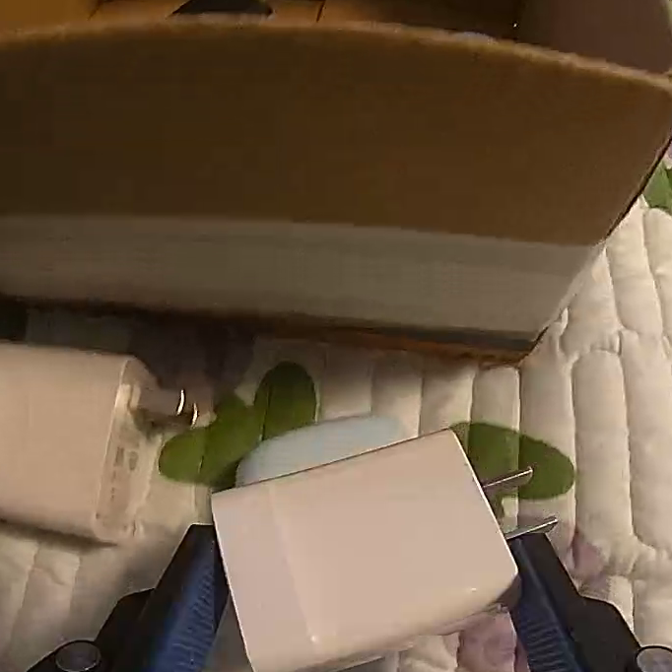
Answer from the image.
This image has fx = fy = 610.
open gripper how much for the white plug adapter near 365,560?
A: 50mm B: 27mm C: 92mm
A
